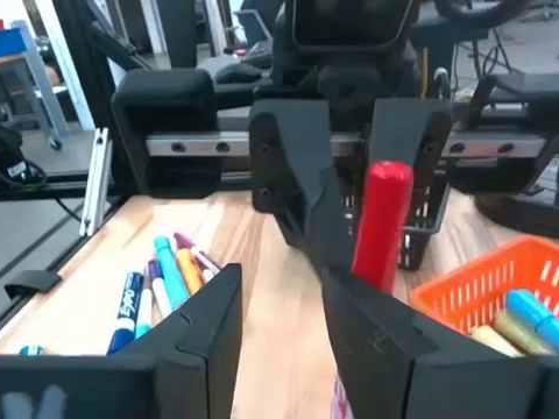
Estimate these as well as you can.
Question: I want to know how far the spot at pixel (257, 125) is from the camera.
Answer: 14.3 cm.

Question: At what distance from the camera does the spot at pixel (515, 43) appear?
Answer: 367.3 cm.

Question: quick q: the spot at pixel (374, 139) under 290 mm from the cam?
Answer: Yep.

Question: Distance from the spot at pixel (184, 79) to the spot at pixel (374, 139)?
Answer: 7.8 cm.

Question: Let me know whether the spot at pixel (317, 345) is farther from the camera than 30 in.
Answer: Nope.

